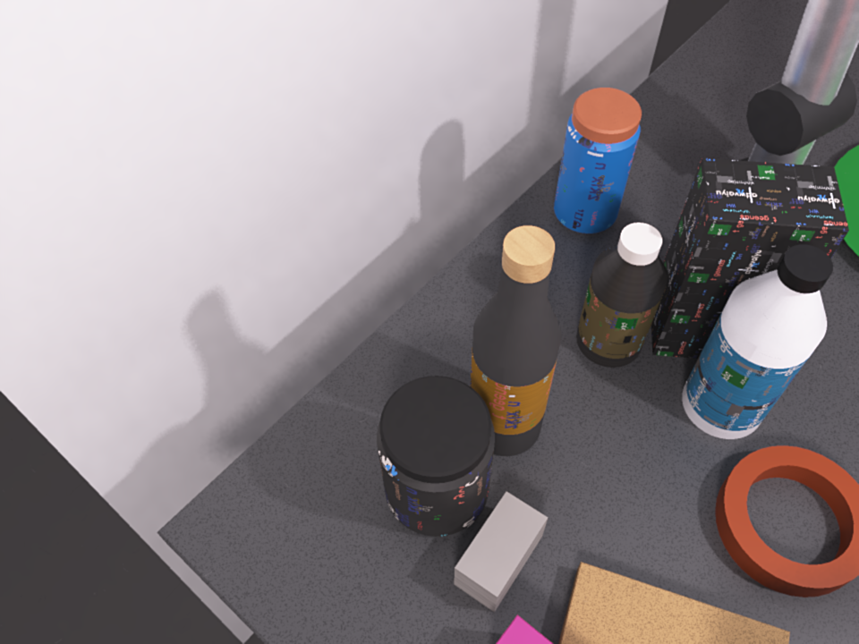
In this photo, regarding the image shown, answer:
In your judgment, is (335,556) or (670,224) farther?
(670,224)

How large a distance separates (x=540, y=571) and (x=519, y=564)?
37 millimetres

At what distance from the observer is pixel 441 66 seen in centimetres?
82.6

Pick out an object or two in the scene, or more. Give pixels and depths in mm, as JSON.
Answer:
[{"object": "bottle", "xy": [623, 298], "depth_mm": 607}]

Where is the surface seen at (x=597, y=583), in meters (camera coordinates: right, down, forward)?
(0.119, 0.185, 0.566)

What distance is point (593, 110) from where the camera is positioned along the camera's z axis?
0.674m

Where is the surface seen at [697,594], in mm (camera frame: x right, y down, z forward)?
(195, 198, 581)

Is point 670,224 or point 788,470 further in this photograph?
point 670,224

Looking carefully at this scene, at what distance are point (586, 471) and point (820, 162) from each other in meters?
0.434

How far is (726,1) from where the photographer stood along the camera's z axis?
2276 millimetres

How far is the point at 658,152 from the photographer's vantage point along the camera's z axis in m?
0.829

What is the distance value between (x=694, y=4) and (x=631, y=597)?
2119 millimetres

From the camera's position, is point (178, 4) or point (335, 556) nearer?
point (178, 4)

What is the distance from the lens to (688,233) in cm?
59.9

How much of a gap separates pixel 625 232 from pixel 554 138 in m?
0.604

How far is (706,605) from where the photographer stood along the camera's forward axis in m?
0.556

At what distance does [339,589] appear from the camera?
0.587m

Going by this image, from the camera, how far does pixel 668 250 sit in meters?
0.662
